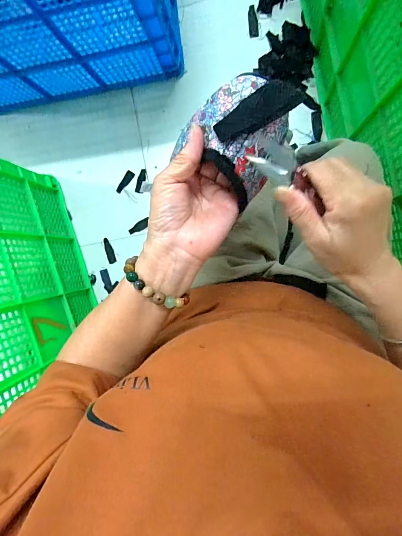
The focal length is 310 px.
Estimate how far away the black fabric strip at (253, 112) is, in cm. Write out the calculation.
Endpoints: (220, 142), (295, 86)
Real size ≈ 7.2 cm
Size in the image = √((295 - 220)² + (142 - 86)²) = 94 px
Depth = focal length · real size / size in the image = 310 · 7.2 / 94 = 23.7 cm
